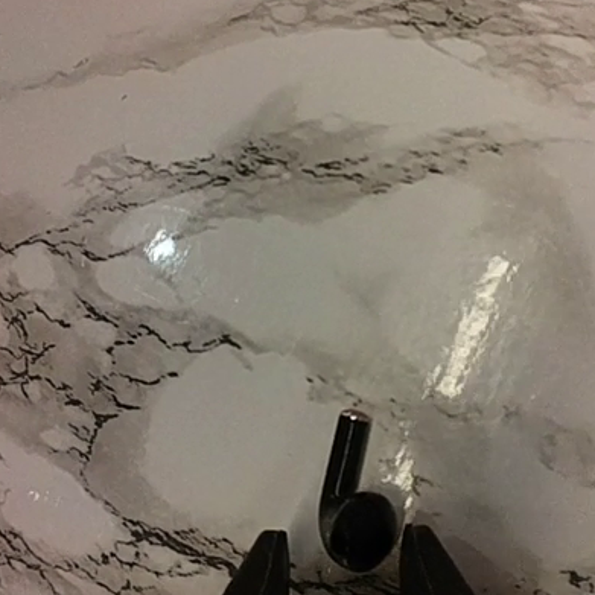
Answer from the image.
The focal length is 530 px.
**Question:** What planar move lines the claw up with the black earbud, no forward motion?
**Answer:** right by 0.2 centimetres, then up by 0.6 centimetres

